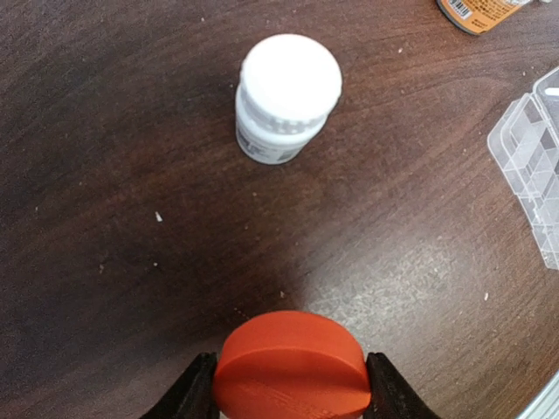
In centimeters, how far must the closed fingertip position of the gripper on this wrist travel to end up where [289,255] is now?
5.5

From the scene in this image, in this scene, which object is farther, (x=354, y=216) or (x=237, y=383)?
(x=354, y=216)

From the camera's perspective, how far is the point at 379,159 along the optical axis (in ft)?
0.47

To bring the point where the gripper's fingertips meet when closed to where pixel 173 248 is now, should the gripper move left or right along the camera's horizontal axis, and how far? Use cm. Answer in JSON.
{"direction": "left", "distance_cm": 5.3}

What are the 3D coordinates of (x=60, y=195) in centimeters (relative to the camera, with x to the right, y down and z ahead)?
(-11.3, -1.2, 11.6)

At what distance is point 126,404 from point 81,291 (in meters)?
0.07

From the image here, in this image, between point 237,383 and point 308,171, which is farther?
point 308,171

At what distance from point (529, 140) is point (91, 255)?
267 mm

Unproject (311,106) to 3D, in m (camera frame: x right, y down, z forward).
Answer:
(0.007, -0.031, 0.077)

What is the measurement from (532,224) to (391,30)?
6.44 inches

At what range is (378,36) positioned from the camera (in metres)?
0.14

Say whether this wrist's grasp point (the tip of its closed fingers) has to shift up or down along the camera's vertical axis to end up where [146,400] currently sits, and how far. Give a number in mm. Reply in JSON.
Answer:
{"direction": "down", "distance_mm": 42}

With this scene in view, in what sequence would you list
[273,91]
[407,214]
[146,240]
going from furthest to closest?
[407,214]
[146,240]
[273,91]

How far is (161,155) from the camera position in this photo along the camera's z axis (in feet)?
0.41

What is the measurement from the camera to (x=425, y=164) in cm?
14.7

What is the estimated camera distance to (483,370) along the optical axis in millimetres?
157

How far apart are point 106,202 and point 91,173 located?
0.02 m

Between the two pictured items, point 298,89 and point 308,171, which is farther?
point 308,171

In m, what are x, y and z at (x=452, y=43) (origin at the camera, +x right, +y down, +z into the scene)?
(0.113, -0.119, 0.154)

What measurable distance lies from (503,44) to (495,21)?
45 mm

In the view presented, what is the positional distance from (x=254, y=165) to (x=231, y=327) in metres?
0.08

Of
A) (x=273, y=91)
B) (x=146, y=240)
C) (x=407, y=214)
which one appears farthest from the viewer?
(x=407, y=214)

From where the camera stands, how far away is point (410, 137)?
146mm

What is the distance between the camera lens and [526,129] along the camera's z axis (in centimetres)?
14.6

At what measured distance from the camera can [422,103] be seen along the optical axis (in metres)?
0.15

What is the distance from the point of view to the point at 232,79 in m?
0.13

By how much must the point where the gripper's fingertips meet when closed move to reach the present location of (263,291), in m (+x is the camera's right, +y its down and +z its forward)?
(-0.012, -0.019, 0.040)
